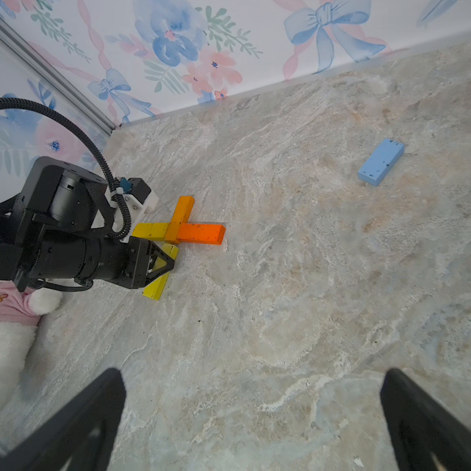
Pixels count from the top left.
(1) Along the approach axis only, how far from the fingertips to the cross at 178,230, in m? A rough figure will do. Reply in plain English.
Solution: Looking down the gripper's axis, the fingertips are behind the cross at 178,230 by 0.37 m.
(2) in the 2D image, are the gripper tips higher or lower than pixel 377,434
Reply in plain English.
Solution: The gripper tips are higher in the 2D image.
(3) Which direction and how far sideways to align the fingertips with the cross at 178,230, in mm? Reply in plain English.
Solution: The lateral shift required before the jaws line up with the cross at 178,230 is 141 mm to the left.
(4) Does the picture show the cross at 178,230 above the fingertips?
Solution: Yes.
